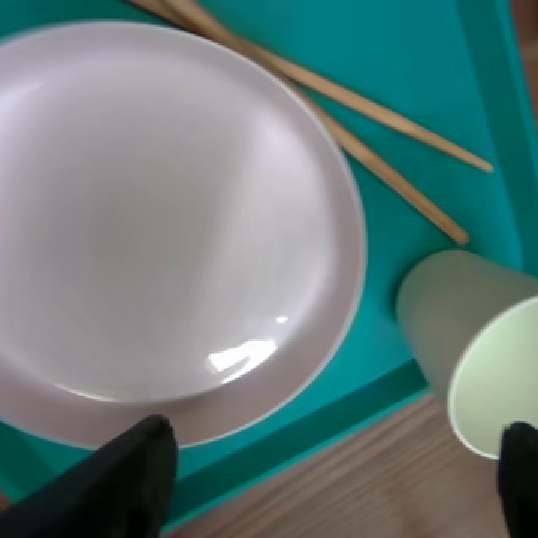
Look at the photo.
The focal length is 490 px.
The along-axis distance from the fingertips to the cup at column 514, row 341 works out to 0.11 meters.
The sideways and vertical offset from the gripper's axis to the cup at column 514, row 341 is 0.08 meters right and 0.05 meters down.
